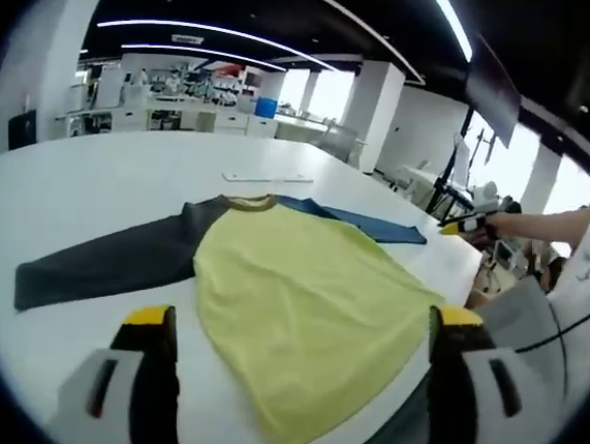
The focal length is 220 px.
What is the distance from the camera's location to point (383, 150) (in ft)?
16.517

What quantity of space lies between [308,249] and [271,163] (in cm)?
48.5

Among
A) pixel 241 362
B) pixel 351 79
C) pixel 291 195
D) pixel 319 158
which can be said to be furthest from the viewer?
pixel 351 79

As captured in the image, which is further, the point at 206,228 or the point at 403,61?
the point at 403,61

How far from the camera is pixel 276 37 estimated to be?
4.012 m

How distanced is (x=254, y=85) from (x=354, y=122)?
2726mm

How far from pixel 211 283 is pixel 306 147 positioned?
1123mm

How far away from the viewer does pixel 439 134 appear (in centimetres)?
389.4

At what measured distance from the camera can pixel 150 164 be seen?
51.3cm

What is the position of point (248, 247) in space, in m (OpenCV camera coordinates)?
(-0.073, 0.041, 0.337)

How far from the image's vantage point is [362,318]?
0.269 m

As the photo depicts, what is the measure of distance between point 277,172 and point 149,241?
49.3 centimetres

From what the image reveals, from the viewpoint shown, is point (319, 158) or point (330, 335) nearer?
point (330, 335)

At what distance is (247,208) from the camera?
0.433 metres

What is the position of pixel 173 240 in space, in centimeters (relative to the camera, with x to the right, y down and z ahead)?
(-18.7, 2.9, 29.6)

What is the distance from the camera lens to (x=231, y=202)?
0.430 m

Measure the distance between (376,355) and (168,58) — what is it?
23.433ft

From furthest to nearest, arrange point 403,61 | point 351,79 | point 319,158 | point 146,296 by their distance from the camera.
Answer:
point 351,79 > point 403,61 > point 319,158 > point 146,296

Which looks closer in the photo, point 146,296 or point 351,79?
point 146,296

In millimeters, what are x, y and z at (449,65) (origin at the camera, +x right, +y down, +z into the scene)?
(2829, -2855, 2423)

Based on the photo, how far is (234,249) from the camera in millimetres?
322

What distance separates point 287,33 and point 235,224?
5.493 m

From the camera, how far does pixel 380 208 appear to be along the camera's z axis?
0.672m
